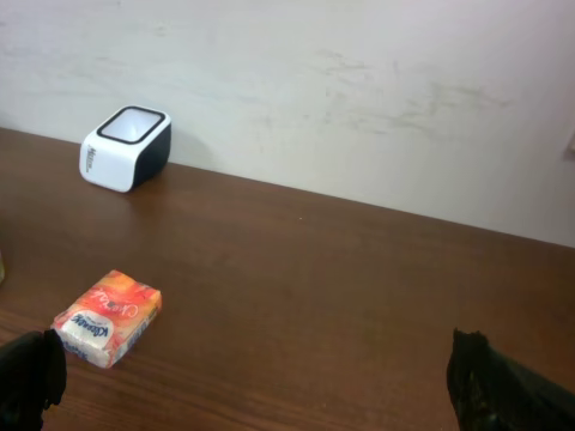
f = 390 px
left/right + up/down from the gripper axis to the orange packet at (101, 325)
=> 11.0 cm left, then 12.6 cm down.
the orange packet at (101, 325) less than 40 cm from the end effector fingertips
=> Yes.
